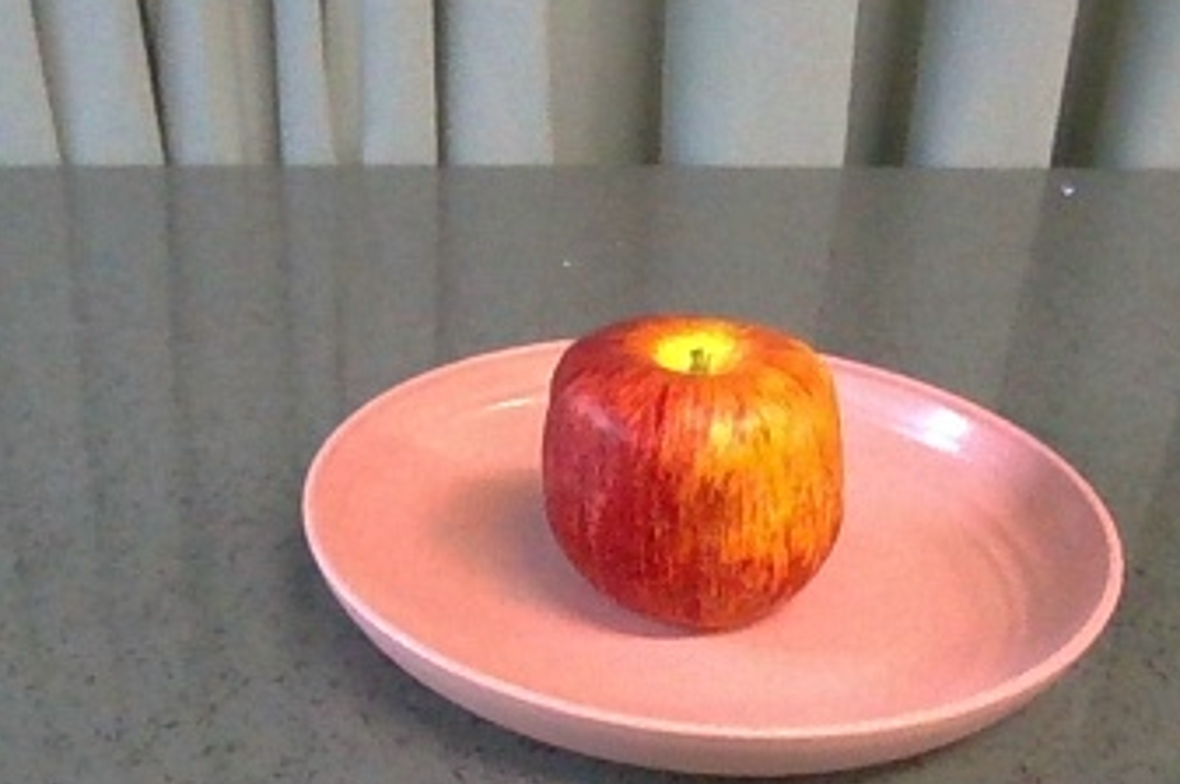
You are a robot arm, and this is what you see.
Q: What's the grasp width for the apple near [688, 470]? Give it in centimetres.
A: 6.7 centimetres
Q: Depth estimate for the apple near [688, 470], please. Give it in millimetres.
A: 300 millimetres
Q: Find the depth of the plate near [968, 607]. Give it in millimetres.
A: 341 millimetres
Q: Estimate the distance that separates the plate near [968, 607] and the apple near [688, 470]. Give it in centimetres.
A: 9.1 centimetres
